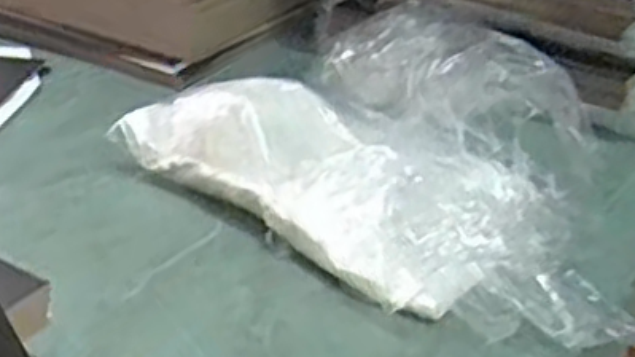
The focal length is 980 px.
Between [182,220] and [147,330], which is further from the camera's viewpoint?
[182,220]

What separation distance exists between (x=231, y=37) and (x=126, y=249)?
1.391ft

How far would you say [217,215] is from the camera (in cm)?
93.6

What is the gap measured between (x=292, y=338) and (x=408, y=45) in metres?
0.356

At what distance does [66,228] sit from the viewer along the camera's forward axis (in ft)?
2.945

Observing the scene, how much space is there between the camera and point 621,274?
0.923 metres

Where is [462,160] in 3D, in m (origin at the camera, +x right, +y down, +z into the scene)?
(0.127, -0.017, 0.884)

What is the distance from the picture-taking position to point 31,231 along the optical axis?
892 millimetres

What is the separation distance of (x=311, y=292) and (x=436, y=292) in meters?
0.106

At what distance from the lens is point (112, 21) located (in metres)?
1.318

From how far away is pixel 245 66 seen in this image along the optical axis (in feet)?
4.089

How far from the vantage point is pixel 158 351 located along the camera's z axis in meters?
0.776

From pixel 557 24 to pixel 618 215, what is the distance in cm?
28.3

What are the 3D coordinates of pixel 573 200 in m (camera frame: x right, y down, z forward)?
(0.229, 0.019, 0.913)

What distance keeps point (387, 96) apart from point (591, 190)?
0.704ft

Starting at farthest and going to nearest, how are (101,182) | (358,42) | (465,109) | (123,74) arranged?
(123,74) → (358,42) → (101,182) → (465,109)

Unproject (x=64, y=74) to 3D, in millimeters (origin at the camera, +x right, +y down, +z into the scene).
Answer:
(-326, -134, 1241)

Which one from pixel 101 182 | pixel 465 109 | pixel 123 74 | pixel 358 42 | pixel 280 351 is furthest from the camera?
pixel 123 74

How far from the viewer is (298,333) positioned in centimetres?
79.6

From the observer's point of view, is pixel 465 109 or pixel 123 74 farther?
pixel 123 74

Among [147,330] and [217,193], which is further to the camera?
[217,193]

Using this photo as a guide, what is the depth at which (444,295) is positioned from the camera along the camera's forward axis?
2.690ft

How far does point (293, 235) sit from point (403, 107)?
16.4 cm
